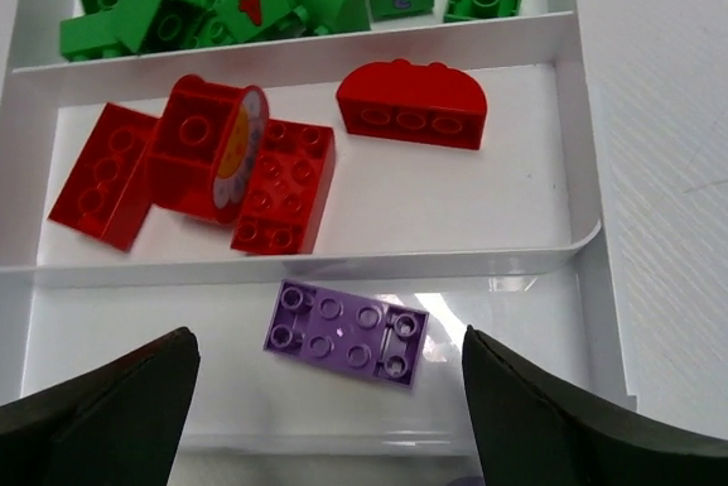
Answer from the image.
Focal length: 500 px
Query: To move the green bricks seen at (196, 11) away from the middle of the image, do I slide it right or left?
Result: left
Query: From the viewpoint of someone standing in front of the camera but facing away from the lens, on which side, left or right, does the green bricks seen at (196, 11) sit relative to the flat purple brick seen at (346, 332)?
Result: left
Query: Which has less clearance from the photo's top edge, the red bricks seen at (199, 167) or the green bricks seen at (196, 11)?
Result: the green bricks
Query: To grab the red bricks seen at (199, 167), should the gripper move toward the left or right side of the image?
Result: left
Query: Would the red bricks seen at (199, 167) survive a crop that discards everything to the right of the gripper?
Result: yes
